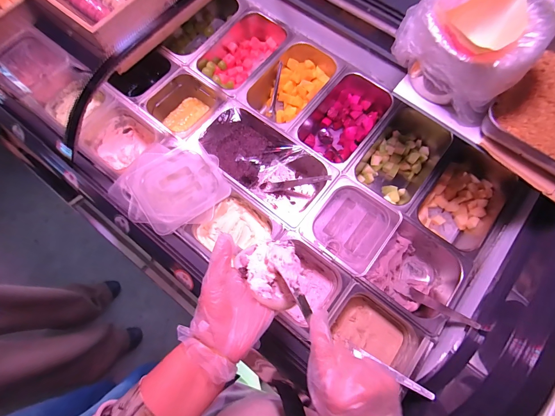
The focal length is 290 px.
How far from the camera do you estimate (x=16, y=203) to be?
1.605 meters

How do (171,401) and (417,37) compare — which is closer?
(171,401)

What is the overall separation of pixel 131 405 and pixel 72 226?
1.532 meters

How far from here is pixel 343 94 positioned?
774 millimetres

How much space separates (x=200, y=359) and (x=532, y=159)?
21.93 inches

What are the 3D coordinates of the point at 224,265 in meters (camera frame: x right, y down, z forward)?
(-0.065, 0.070, 0.355)

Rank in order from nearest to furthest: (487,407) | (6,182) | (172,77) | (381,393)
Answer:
(381,393) → (487,407) → (172,77) → (6,182)

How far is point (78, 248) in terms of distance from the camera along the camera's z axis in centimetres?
151.9

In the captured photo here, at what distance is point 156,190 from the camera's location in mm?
615

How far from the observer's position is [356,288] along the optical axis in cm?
58.1

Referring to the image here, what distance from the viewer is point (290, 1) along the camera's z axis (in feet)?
2.567

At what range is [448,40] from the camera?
1.387ft

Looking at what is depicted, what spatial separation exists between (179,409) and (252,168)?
0.515m

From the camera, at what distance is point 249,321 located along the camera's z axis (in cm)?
35.4

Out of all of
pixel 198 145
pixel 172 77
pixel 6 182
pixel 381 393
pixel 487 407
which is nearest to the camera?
pixel 381 393

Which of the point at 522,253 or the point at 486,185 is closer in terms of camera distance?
the point at 522,253

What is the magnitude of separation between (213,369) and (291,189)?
500 mm

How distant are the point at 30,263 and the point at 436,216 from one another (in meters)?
1.770

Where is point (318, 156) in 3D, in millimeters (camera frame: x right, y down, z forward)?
(95, -119, 665)

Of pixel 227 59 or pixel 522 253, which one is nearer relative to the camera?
pixel 522 253

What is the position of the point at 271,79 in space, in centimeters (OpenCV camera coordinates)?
(-1.7, -35.6, 79.7)

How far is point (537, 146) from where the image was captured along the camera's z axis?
0.459 meters

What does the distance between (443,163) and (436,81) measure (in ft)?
0.755
